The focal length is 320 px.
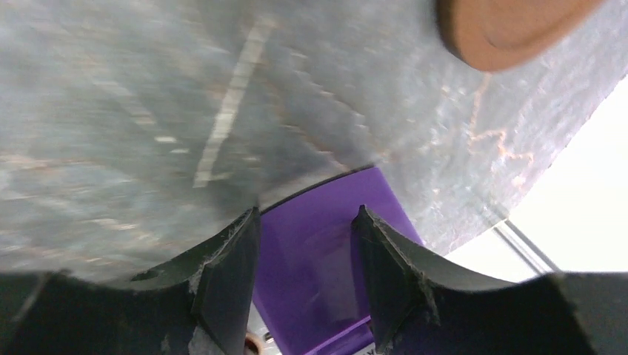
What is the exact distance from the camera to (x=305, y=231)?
0.157 m

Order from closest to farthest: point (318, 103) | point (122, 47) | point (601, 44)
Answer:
point (122, 47) < point (318, 103) < point (601, 44)

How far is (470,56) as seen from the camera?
0.129 m

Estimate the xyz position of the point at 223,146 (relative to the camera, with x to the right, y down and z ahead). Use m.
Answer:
(-0.033, -0.012, 0.118)

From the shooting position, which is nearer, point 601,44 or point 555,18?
point 555,18

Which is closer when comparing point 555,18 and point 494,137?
point 555,18

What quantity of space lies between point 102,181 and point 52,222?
23 mm

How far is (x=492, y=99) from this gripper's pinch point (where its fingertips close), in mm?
131

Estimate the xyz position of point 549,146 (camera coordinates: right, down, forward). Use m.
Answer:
(0.229, -0.031, 0.306)

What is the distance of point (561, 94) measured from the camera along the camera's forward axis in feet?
0.754

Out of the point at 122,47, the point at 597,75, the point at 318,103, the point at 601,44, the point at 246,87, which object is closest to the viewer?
the point at 122,47

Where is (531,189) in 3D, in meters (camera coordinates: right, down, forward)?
(0.277, 0.014, 0.402)

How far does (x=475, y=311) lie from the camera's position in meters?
0.047

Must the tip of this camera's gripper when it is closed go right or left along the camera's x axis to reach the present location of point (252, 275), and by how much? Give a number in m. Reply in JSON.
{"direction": "left", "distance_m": 0.022}

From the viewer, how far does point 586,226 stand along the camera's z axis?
1.234 feet

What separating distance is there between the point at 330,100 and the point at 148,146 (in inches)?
2.67

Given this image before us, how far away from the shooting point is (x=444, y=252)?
43.2 centimetres

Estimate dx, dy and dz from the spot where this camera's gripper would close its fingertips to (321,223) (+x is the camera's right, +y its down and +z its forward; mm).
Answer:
(6, 6, 10)

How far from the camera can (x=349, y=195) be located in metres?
0.167

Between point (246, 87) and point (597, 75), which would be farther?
point (597, 75)

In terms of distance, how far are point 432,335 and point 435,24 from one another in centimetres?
11.2

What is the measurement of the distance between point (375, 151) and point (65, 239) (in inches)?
5.45

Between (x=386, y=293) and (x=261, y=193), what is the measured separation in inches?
2.96

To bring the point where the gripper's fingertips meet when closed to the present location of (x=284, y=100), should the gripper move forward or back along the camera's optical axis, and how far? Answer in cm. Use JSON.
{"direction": "back", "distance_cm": 3.4}

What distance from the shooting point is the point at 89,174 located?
101 mm

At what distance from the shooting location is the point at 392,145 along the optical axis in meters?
0.172

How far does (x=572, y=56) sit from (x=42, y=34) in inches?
10.13
